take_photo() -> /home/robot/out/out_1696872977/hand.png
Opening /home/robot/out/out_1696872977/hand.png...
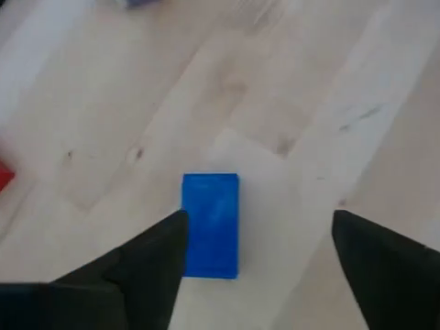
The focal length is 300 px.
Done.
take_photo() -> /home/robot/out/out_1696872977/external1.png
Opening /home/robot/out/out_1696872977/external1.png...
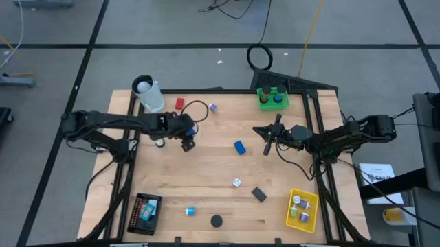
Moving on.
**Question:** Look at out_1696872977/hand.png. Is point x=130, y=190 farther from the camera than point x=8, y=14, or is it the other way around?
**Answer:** Point x=8, y=14 lies farther out.

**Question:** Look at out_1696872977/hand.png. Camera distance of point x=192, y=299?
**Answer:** It's roughly 7.2 inches from the lens.

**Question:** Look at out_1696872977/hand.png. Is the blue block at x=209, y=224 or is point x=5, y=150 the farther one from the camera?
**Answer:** Point x=5, y=150, it's more distant.

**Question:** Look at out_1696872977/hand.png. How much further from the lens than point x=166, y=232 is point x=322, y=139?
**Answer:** 4.2 inches.

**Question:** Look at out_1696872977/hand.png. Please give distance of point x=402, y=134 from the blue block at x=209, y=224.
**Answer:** About 5.4 inches.

